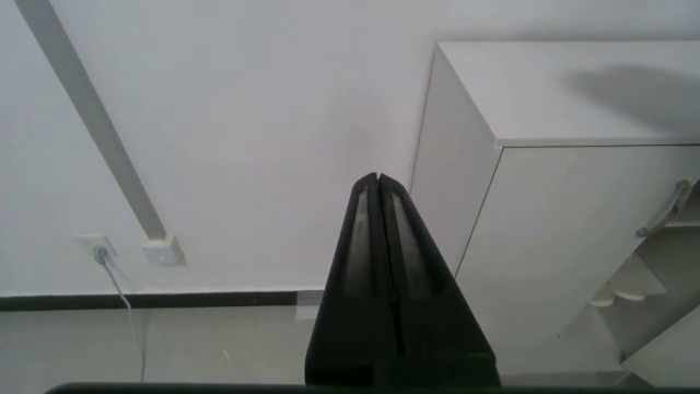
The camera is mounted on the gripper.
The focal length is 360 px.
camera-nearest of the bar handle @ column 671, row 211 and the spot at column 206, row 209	the bar handle @ column 671, row 211
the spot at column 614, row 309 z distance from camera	0.771 meters
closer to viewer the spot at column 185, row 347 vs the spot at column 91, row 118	the spot at column 91, row 118
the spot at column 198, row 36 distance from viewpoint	0.487 meters
